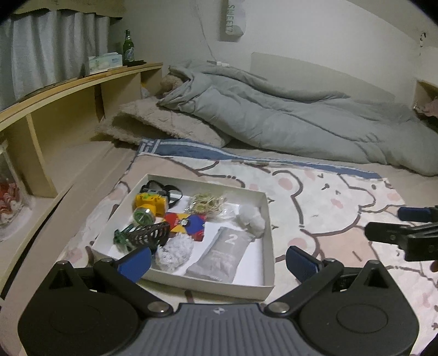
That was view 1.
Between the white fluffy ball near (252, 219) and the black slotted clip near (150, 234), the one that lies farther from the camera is the white fluffy ball.
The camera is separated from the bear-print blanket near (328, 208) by 52.6 centimetres.
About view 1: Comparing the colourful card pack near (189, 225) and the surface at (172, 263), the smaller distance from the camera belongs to the surface at (172, 263).
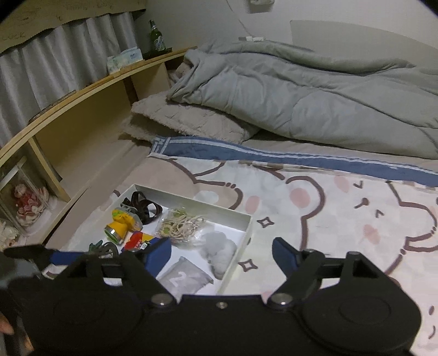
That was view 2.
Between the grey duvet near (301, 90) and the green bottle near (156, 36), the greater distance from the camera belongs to the green bottle.
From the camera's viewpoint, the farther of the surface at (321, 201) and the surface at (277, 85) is the surface at (277, 85).
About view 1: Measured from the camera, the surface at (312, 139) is 76.9 centimetres away.
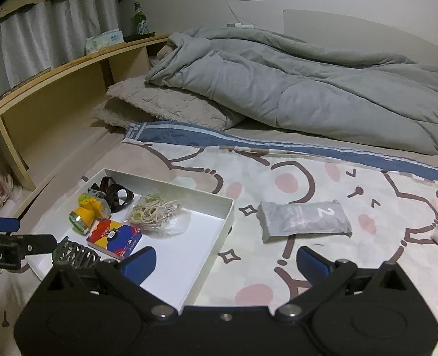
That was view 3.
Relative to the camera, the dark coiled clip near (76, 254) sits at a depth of 27.9 centimetres.
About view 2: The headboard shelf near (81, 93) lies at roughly 49.4 centimetres from the camera.
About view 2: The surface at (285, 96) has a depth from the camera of 57.3 centimetres.
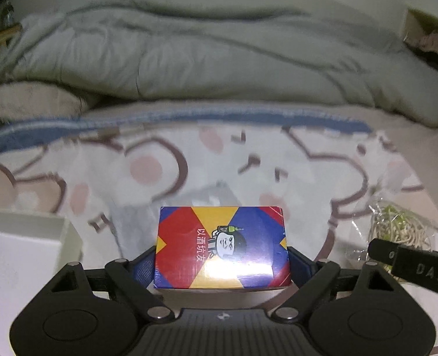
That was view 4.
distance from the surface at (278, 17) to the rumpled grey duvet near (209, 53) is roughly 47.7 centimetres
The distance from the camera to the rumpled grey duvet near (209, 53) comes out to 45.7 centimetres.
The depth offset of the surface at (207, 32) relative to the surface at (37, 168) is 20.9 centimetres.
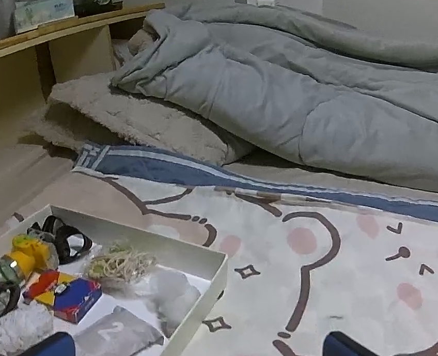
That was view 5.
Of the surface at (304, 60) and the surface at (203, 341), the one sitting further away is the surface at (304, 60).
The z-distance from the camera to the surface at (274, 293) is 46.1 centimetres.
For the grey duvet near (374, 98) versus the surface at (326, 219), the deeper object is the grey duvet near (374, 98).
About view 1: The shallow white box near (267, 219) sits 44.6 centimetres from the camera.
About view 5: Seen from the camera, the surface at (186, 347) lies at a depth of 39.0 centimetres.
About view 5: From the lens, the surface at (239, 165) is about 82.8 centimetres away.
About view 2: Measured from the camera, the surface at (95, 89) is 53.9 centimetres away.
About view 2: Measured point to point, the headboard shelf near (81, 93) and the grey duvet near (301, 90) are 73.1 centimetres apart.
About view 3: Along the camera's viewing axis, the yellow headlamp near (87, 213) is 35.2 centimetres out.
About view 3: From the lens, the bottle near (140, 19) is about 92.0 centimetres away.
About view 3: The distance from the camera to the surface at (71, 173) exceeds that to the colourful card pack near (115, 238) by 22.3 centimetres.
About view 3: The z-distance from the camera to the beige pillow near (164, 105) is 59.4 centimetres.
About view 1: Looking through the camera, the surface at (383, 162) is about 80.2 centimetres away.
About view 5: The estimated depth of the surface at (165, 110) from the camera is 77.6 centimetres.
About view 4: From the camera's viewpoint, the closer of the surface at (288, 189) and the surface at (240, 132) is the surface at (288, 189).
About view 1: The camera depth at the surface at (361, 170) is 70.0 centimetres.
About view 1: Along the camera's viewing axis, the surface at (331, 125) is 78.2 centimetres out.
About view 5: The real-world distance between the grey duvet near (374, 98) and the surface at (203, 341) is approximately 61.3 centimetres.
